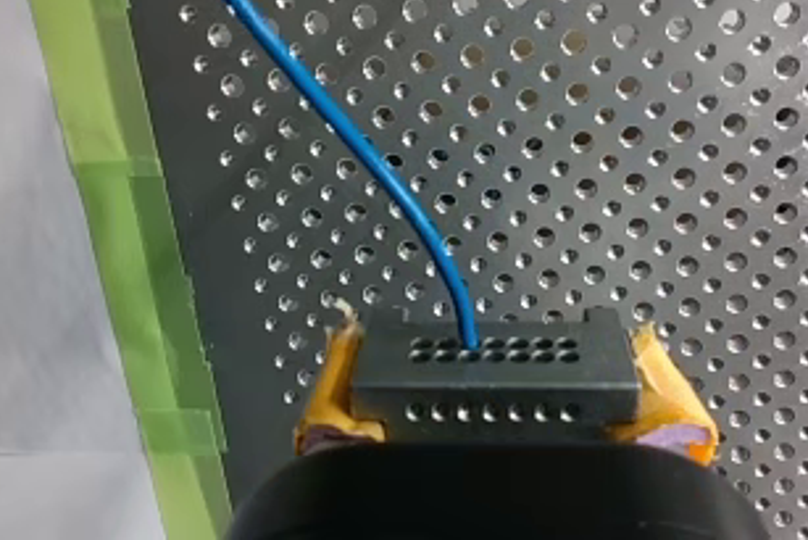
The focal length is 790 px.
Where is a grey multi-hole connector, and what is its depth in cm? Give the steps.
Position in the image: (546, 385)
Edges: (353, 375), (635, 375)
Size in the image = 635 - 353 = 282 px
Real size ≈ 4.0 cm
Distance = focal length * real size / size in the image = 790 * 4.0 / 282 = 11.2 cm
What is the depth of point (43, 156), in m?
0.35
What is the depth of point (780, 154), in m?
0.32
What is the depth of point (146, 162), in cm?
34.3
